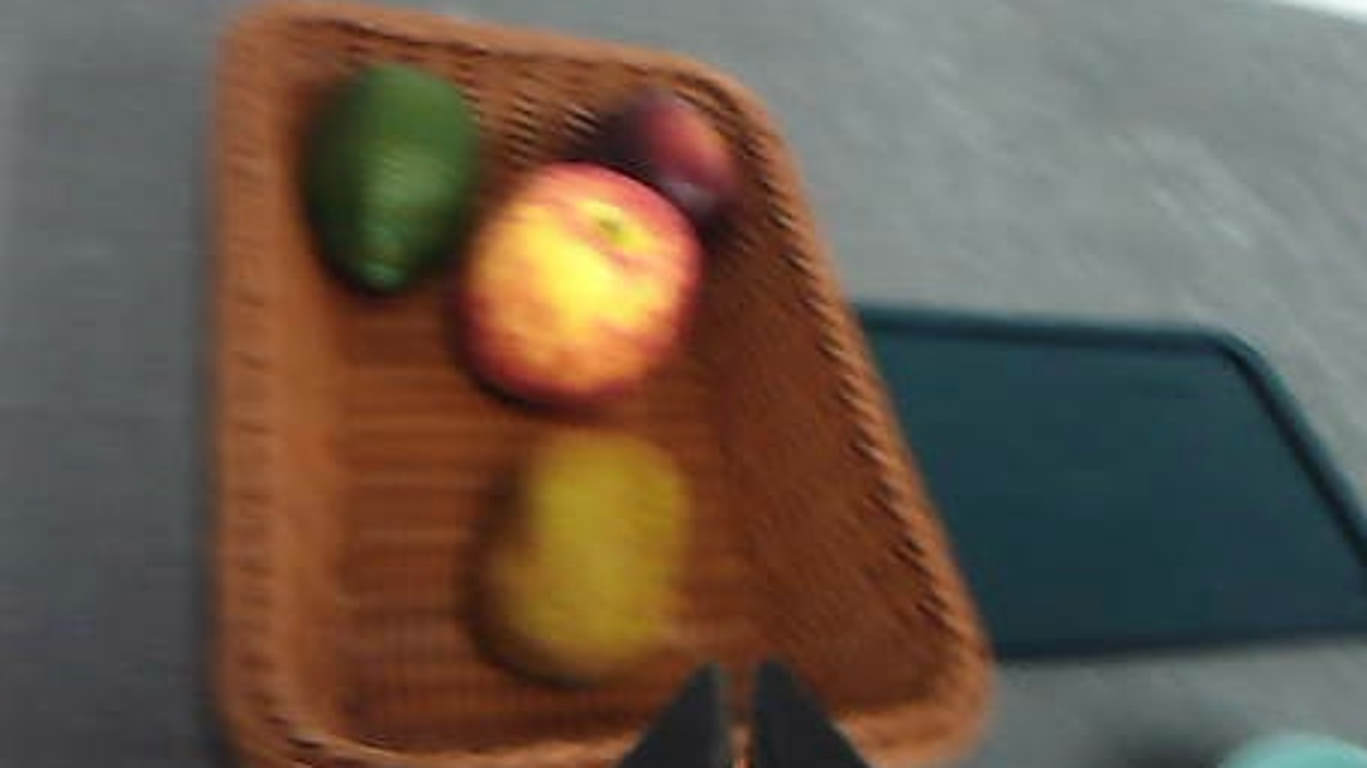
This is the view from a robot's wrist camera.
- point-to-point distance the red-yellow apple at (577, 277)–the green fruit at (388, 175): 72 mm
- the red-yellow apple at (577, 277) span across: 69 mm
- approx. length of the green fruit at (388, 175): 76 mm
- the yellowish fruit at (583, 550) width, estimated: 55 mm
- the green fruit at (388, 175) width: 54 mm
